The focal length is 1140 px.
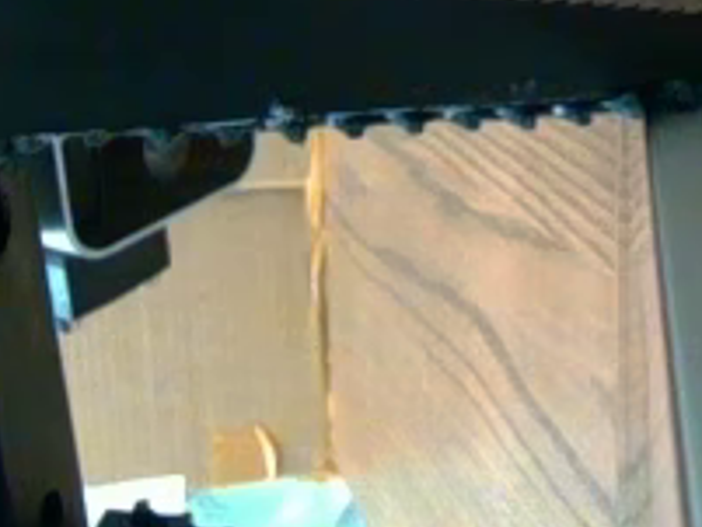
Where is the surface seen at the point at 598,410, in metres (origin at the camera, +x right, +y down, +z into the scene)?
(0.075, 0.045, 0.337)

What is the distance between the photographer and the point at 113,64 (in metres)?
0.064

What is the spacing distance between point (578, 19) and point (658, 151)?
0.43 inches

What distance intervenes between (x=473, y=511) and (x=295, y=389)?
34.9 centimetres

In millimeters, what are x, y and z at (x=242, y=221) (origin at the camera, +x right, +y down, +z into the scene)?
(-67, -28, 782)

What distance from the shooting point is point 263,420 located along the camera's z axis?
820mm

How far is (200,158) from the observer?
0.178m

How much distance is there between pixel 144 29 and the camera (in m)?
0.063

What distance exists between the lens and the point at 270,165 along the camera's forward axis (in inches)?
30.54

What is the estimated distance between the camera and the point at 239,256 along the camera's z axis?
78.8 centimetres

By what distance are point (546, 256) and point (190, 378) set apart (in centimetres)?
47.0

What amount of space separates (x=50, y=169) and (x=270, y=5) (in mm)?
94

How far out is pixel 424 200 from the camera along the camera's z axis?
0.522 m

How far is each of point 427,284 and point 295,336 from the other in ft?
0.961

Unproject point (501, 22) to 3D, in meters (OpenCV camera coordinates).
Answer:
(0.009, -0.014, 0.068)

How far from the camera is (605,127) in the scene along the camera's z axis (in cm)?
31.7

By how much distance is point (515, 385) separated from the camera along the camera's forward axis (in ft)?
1.347

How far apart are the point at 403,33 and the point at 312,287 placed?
0.735 meters

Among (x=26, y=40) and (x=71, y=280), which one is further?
(x=71, y=280)
